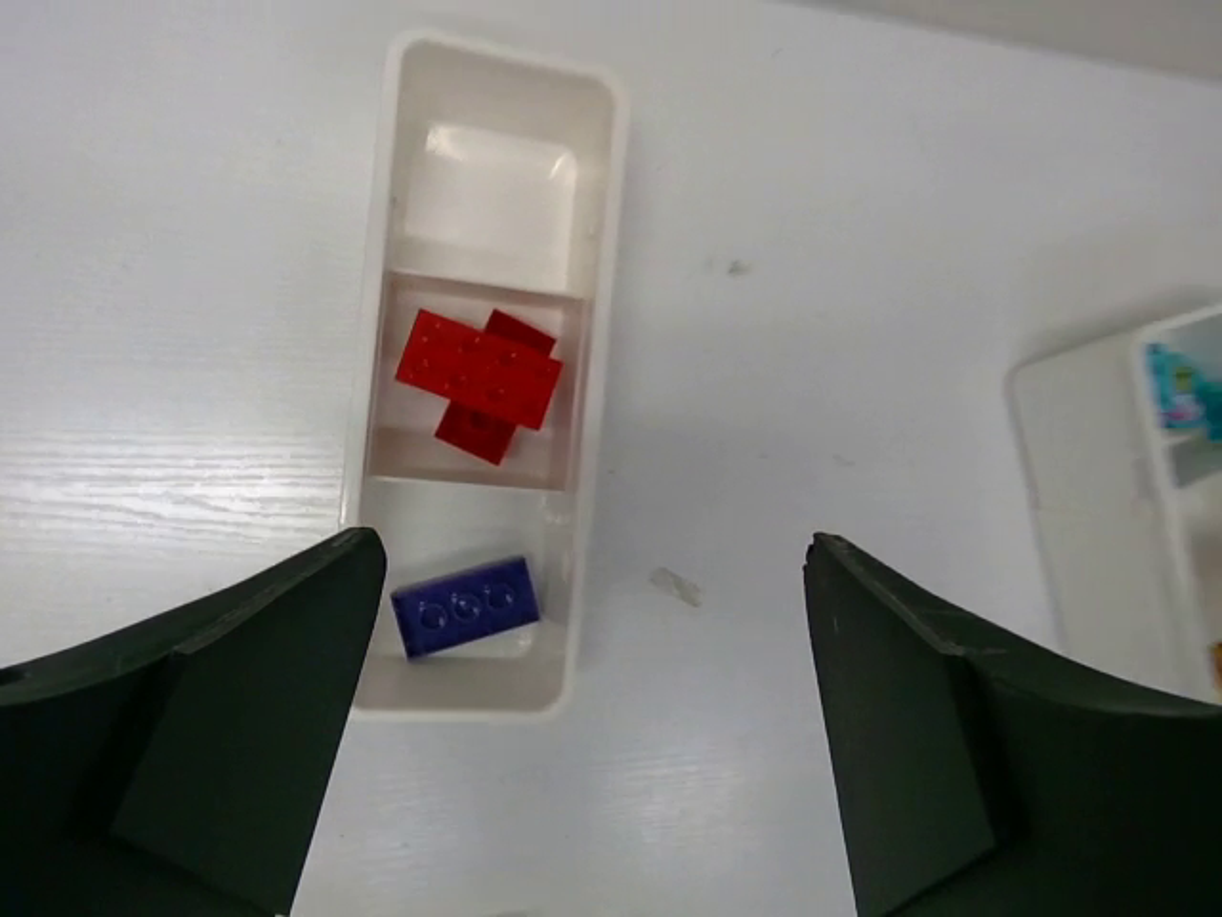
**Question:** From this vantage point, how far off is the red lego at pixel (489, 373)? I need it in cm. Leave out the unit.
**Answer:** 31.2

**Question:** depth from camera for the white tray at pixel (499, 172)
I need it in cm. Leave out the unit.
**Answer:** 35.4

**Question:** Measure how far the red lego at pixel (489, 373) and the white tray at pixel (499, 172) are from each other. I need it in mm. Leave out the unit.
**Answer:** 108

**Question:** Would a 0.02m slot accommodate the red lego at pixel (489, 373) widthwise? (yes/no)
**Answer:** no

